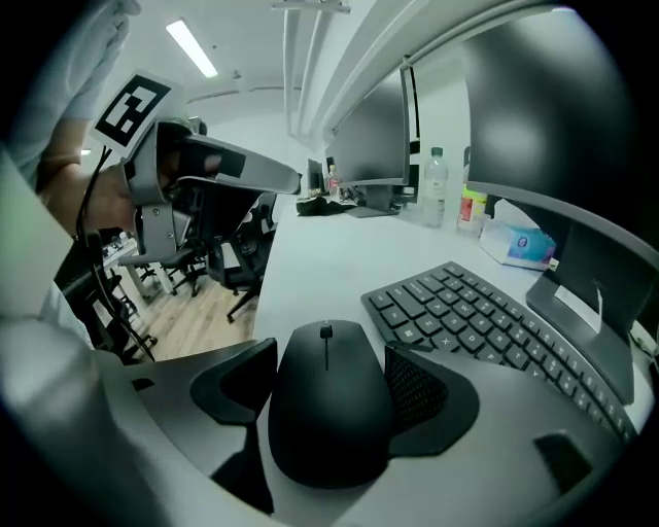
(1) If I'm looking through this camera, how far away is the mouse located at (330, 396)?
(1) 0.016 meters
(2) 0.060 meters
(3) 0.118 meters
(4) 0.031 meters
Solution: (2) 0.060 meters
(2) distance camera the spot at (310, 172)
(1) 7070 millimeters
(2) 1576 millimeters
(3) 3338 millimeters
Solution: (2) 1576 millimeters
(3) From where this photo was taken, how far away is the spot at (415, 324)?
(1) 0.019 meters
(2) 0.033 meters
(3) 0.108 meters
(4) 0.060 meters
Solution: (3) 0.108 meters
